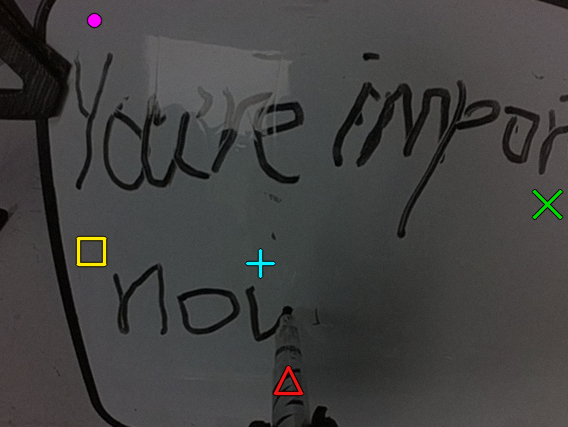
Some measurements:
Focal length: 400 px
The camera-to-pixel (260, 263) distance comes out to 5.6 in.
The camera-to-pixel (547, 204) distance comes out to 4.9 in.
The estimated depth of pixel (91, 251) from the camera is 5.8 in.
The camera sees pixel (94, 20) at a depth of 4.8 in.
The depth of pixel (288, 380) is 4.1 in.
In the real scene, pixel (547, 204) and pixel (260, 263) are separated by 4.2 in, point to point.
